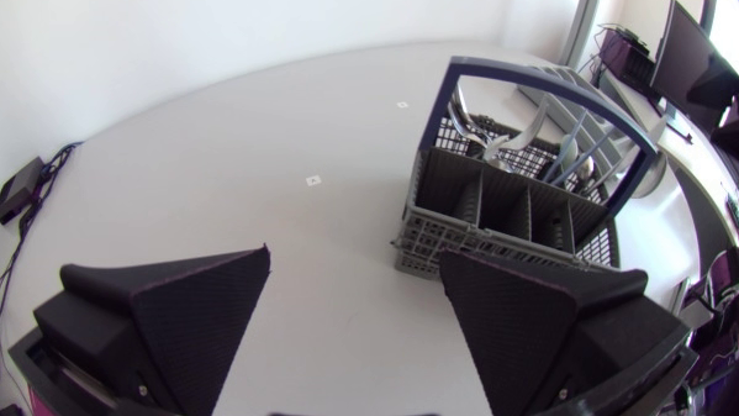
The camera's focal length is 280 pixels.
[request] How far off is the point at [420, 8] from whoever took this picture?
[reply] 24.1 in
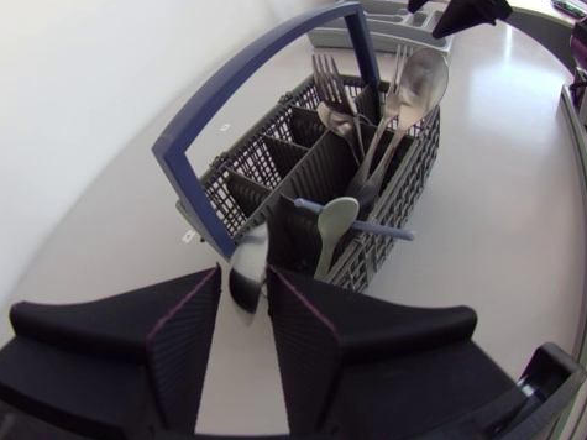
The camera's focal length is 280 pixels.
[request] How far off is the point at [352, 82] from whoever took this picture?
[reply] 10.7 in
